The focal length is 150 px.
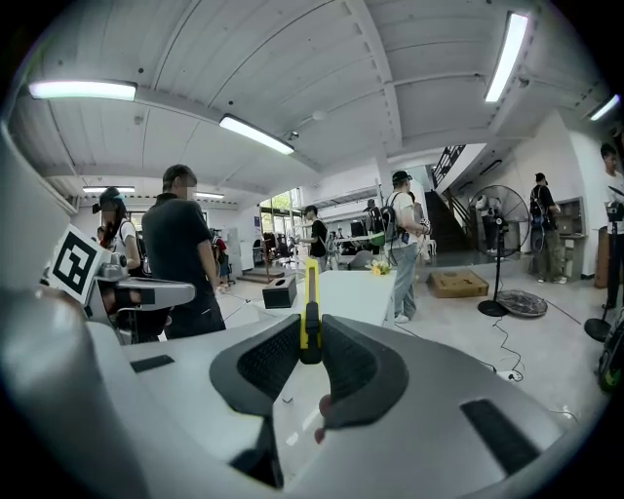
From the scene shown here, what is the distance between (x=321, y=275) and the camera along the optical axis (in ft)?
4.004

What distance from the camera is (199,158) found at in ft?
7.007

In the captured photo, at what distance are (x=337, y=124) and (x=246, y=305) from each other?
3.612 m

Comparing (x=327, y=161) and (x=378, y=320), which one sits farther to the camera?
(x=327, y=161)

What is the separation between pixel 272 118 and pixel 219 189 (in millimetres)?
3141

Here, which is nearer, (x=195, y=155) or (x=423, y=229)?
(x=423, y=229)

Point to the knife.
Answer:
(310, 288)

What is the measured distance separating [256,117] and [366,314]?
8.408 feet

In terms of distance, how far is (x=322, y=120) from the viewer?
1873 millimetres

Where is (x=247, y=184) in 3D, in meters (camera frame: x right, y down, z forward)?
(-1.942, -1.822, 3.877)

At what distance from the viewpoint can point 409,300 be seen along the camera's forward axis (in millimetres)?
1624

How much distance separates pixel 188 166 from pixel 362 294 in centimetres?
370.5

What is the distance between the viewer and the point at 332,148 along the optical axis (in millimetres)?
2700

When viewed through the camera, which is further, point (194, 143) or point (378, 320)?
point (194, 143)

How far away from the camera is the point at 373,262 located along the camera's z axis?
3.474 ft

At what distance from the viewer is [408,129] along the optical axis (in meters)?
1.975

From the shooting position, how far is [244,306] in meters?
2.564

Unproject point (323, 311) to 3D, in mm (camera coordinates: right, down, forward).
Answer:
(38, 270, 595)
